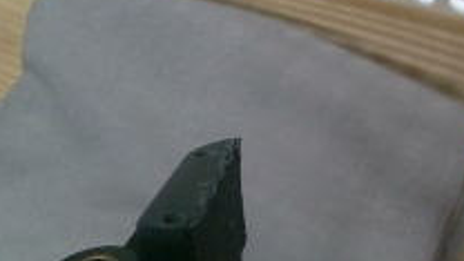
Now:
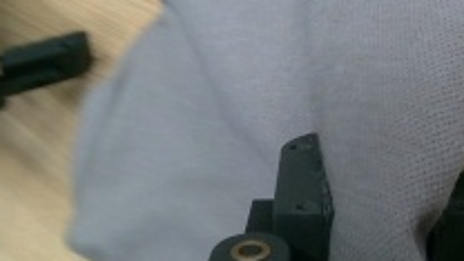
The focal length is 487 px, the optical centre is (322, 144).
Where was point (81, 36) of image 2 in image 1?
out of view
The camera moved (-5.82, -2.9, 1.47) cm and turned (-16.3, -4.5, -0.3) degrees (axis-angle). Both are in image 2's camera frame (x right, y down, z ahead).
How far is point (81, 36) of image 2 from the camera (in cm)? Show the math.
In image 1: out of view, so can't triangulate
Depth ≈ 21.9 cm
